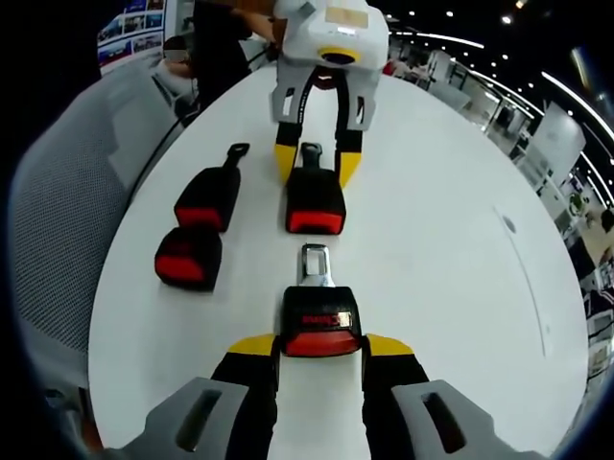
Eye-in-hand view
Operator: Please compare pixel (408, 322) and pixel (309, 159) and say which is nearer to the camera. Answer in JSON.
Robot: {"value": "pixel (408, 322)"}
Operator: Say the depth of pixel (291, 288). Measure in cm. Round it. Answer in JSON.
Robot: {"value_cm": 13}
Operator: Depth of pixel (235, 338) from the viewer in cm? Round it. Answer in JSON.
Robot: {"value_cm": 13}
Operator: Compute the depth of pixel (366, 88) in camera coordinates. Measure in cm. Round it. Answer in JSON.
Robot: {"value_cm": 15}
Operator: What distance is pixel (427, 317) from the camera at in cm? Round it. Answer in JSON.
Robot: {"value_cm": 15}
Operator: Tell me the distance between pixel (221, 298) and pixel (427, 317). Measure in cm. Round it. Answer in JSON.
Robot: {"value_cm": 18}
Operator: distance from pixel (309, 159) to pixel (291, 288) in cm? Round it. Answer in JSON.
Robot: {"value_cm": 18}
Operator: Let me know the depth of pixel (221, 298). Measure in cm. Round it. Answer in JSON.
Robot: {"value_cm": 14}
